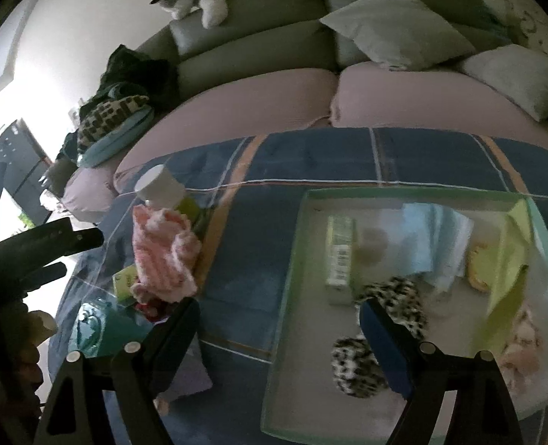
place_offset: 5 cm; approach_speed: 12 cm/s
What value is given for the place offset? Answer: The place offset is 5 cm.
Length of the straight line joining the blue cloth @ [435, 241] and the spot @ [405, 305]? Report lengths in millimetres. Answer in a sentence. Answer: They're about 64 millimetres apart.
How far away does the small green box @ [339, 256] sit from the point where this was shot? Report lengths in millimetres. Answer in a sentence. Answer: It's roughly 166 millimetres from the lens.
Can you see whether the spot @ [405, 305] or the pale green tray @ [311, 341] is farther from the camera? Answer in a sentence. Answer: That would be the pale green tray.
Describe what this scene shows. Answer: A table with a dark blue striped covering holds a tray and a cluster of small items, including crumpled cloths and little packages. Black gripper parts reach in from the left and bottom edges. Behind the table is a pink and grey-green sofa with cushions and a pile of things on one arm.
Say the depth of the surface at [396, 157]. Report lengths in millimetres. Answer in a sentence. Answer: I'd estimate 282 millimetres.
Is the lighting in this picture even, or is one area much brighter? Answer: Much brighter at the upper left
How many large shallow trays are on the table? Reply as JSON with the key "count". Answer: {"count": 1}
